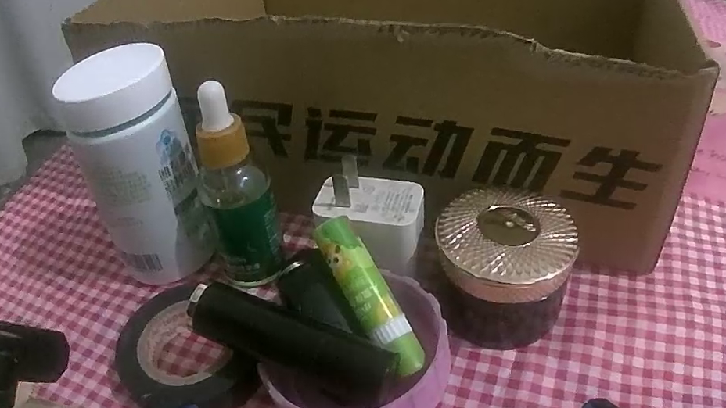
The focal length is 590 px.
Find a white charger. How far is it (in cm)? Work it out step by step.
Position in the image: (370, 214)
Edge pixels: (316, 196), (421, 233)
Span in pixels = √((421 − 316)² + (233 − 196)²) = 111 px
Actual span ≈ 4.5 cm
Depth = focal length × actual span ÷ span in pixels = 590 × 4.5 ÷ 111 = 23.9 cm
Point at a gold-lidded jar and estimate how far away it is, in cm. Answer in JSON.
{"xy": [507, 265], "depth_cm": 21.1}
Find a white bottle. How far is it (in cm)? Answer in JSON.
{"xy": [131, 163], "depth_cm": 21.7}
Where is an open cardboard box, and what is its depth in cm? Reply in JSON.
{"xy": [460, 109], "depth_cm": 22.4}
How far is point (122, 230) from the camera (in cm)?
23.8
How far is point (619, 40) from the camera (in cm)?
36.8
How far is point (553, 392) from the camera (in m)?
0.22
